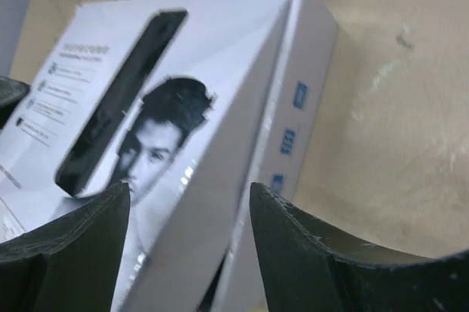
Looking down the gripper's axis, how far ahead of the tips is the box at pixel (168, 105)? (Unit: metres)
That'd be 0.07 m.

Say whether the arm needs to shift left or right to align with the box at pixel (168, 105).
Left.

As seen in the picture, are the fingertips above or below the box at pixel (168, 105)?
The fingertips appear below the box at pixel (168, 105) in the picture.

